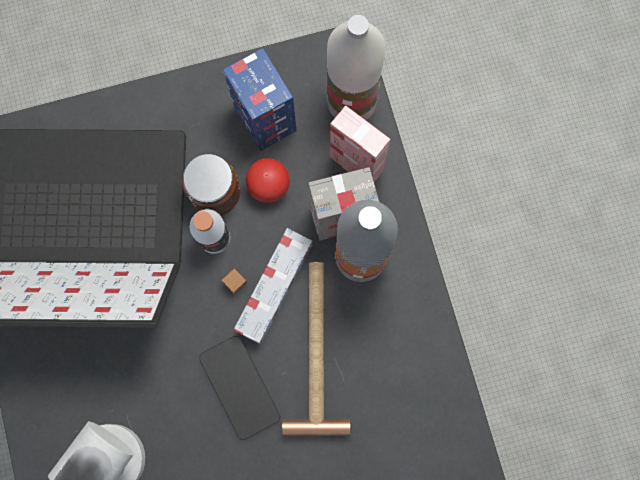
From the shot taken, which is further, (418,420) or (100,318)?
(418,420)

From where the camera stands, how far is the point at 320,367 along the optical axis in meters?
1.425

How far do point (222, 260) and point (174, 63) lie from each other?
0.999m

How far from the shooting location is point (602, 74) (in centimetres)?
230.1

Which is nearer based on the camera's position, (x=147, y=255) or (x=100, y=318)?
(x=100, y=318)

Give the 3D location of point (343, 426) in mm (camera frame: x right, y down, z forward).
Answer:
(38, 303, 1404)

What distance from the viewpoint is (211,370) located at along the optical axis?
144.1 cm

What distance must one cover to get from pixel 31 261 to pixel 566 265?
1.338 metres

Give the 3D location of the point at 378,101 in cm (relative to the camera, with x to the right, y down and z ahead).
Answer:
(10.4, -24.6, 153.6)

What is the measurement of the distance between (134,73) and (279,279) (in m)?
1.098

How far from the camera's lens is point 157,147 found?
151.1cm

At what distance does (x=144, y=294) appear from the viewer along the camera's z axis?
1358mm

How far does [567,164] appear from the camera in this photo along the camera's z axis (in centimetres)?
225.5

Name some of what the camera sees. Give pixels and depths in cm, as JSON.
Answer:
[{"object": "laptop", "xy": [89, 226], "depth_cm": 148.5}, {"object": "box", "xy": [338, 198], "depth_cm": 132.3}]

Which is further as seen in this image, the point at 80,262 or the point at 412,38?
the point at 412,38

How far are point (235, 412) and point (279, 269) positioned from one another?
0.809 feet

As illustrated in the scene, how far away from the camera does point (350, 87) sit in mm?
1354

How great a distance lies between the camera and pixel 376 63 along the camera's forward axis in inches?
51.10
